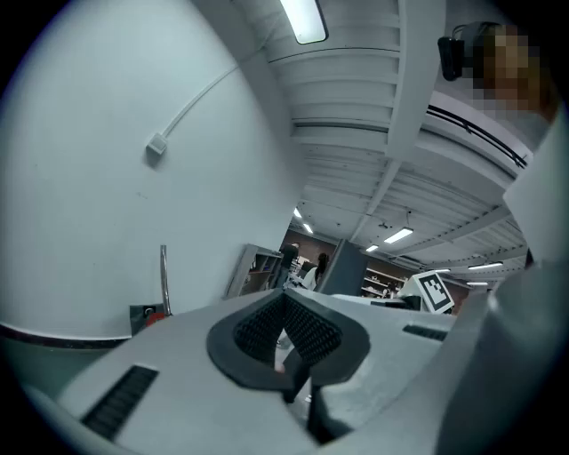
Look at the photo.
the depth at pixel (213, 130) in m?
roughly 0.712 m

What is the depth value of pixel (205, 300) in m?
roughly 1.054 m

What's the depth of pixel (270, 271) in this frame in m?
roughly 1.803 m

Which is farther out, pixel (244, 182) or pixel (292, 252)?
pixel (292, 252)

